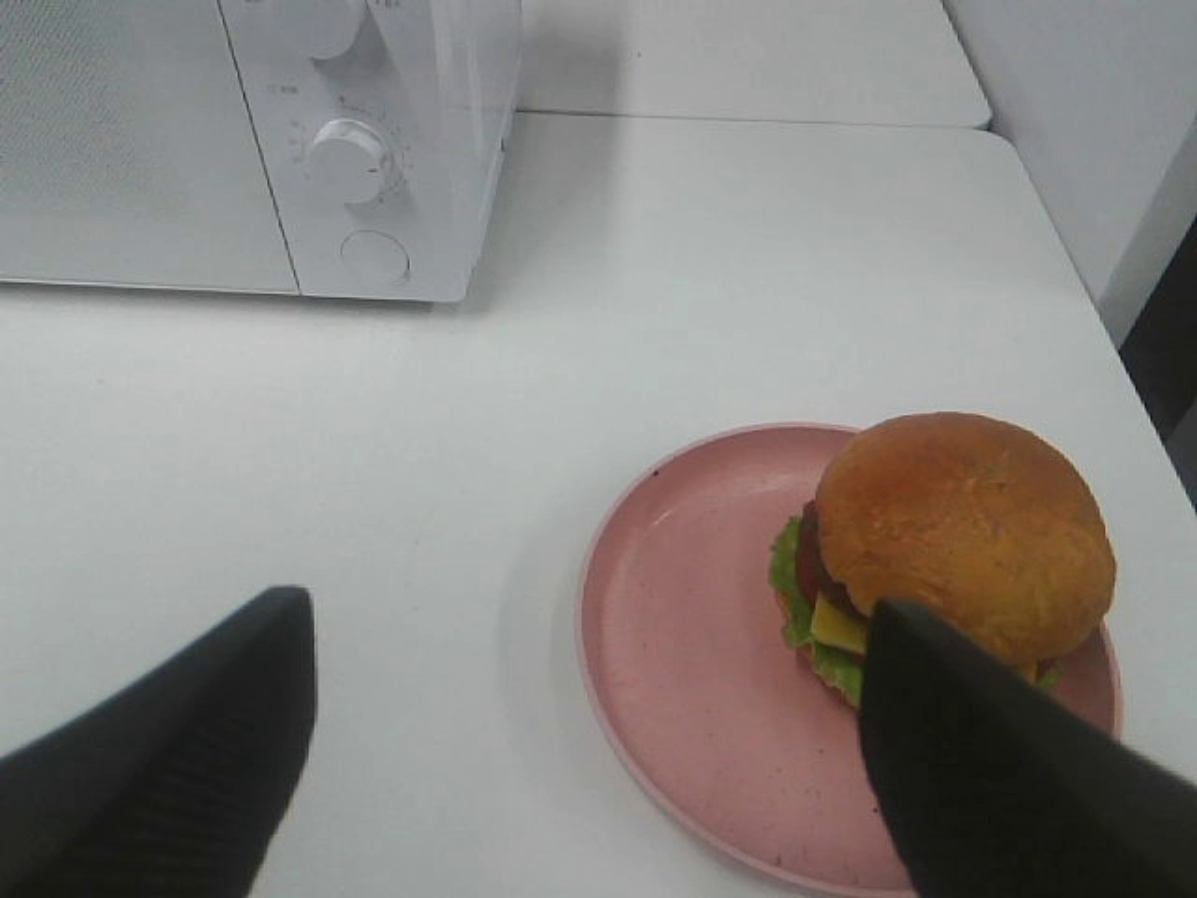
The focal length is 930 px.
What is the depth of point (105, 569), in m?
0.407
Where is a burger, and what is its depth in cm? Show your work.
Position in the image: (964, 526)
Endpoints: (768, 571), (1105, 538)
Size in the image = √((1105 - 768)² + (571 - 538)²) = 339 px
True size ≈ 12.1 cm
Depth = focal length · true size / size in the image = 930 · 12.1 / 339 = 33.2 cm
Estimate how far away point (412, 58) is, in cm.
41.4
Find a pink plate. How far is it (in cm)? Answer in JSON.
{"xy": [683, 599], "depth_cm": 39.3}
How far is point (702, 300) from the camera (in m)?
0.535
